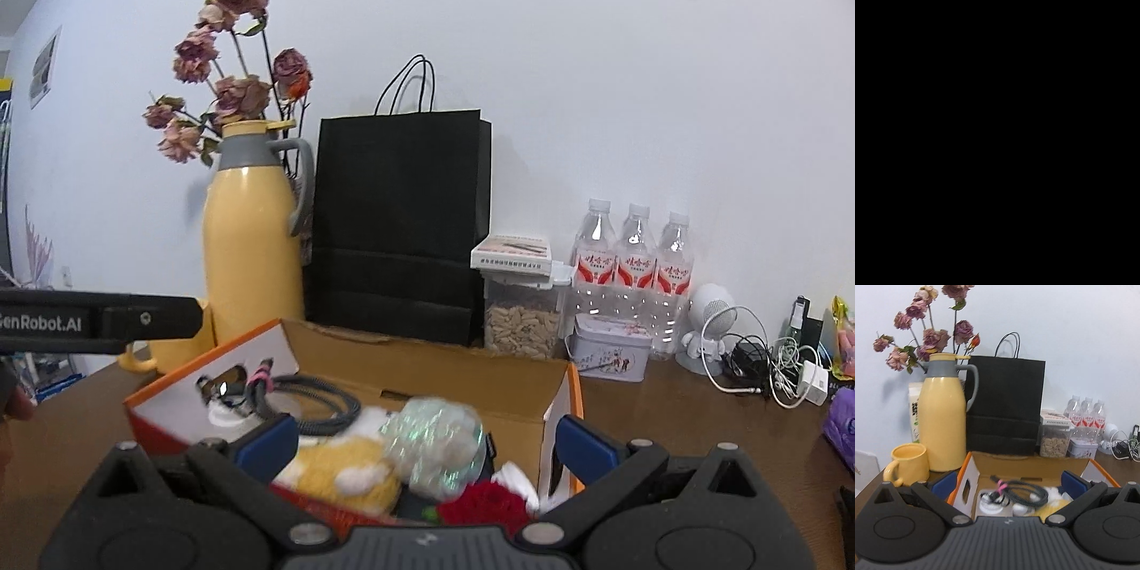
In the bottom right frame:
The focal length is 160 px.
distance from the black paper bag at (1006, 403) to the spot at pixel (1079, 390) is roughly 13.0 inches
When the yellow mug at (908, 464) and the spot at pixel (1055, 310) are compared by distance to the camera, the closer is the yellow mug at (908, 464).
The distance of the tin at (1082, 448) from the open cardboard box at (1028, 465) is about 10.3 inches.
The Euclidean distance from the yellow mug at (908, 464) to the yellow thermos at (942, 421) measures 5.3 inches.
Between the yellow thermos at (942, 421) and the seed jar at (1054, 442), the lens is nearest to the yellow thermos.
